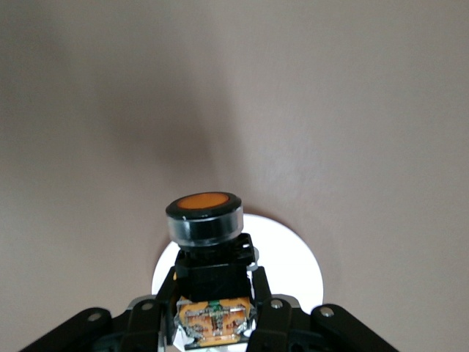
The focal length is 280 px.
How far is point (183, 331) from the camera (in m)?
0.129
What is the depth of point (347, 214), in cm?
30.1
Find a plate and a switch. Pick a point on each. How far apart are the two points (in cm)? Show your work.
Plate: pixel (297, 265), depth ≈ 30.5 cm
Switch: pixel (204, 220), depth ≈ 12.1 cm
Offset in the image plane ≈ 11.1 cm
Depth offset = 30.5 - 12.1 = 18.4 cm
Total distance = √(offset in the image plane² + depth offset²) = √(11.1² + 18.4²) = 21.5 cm
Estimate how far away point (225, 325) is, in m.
0.129
